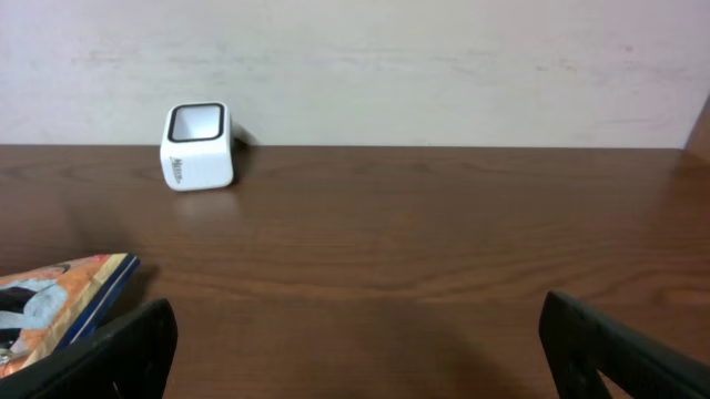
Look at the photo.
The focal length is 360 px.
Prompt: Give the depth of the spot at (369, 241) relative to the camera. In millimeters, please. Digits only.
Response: 387

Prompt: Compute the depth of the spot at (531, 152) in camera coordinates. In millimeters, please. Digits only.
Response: 586

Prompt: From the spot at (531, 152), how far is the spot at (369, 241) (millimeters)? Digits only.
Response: 360

